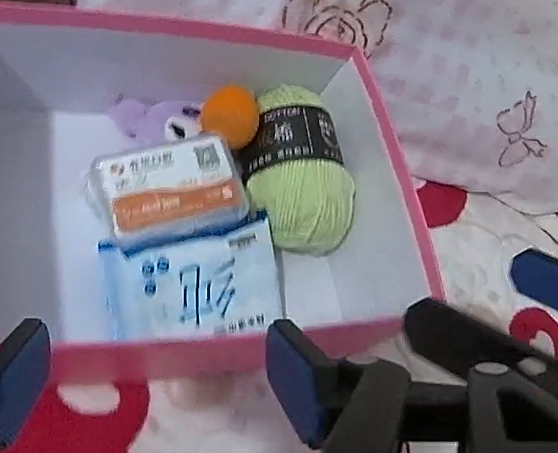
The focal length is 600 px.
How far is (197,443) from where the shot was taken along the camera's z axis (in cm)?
35.8

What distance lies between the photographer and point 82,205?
0.390 m

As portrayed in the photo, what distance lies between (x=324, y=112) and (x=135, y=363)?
22.7 centimetres

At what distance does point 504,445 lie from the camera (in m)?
0.075

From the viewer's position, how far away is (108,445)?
1.088ft

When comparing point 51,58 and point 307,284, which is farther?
point 307,284

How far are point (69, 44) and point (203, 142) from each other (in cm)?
10.7

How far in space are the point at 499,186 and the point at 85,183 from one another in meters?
0.391

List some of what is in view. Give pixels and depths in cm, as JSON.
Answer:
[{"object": "purple plush", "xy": [145, 115], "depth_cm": 41.1}, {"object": "orange-and-white packet", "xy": [170, 190], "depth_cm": 35.9}, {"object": "green yarn ball", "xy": [304, 195], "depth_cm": 39.8}, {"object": "pink box", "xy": [393, 147], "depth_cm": 39.8}, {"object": "blue-and-white sachet", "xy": [193, 290], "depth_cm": 36.4}, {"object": "orange ball", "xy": [229, 110], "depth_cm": 39.5}]

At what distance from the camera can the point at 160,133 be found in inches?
16.05

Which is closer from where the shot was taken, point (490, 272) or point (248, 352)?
point (248, 352)

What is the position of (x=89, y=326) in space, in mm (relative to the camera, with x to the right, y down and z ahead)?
(-117, 64, 359)

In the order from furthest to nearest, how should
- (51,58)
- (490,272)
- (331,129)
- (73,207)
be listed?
(490,272) → (331,129) → (73,207) → (51,58)

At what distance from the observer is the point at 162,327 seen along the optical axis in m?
0.353

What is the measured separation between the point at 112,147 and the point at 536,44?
374mm

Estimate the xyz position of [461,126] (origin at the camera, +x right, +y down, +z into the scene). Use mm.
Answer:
(164, -85, 508)

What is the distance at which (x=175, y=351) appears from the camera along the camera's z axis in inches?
11.16

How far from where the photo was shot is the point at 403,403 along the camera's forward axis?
3.62 inches
